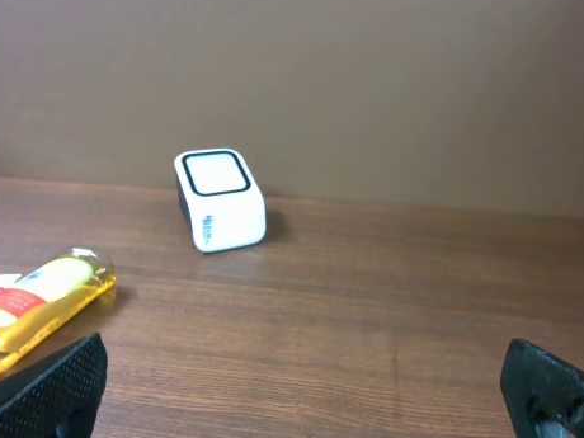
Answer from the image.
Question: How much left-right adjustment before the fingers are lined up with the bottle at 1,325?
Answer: 22.8 cm left

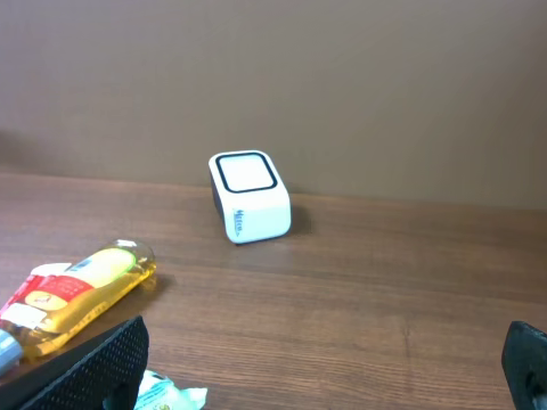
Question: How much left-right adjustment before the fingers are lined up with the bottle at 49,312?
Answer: 22.9 cm left

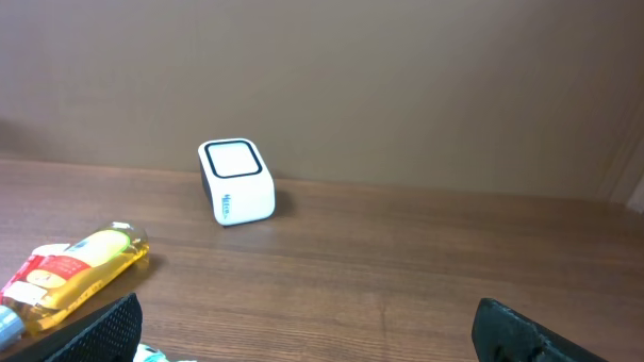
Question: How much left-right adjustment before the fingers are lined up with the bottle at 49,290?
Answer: 22.9 cm left

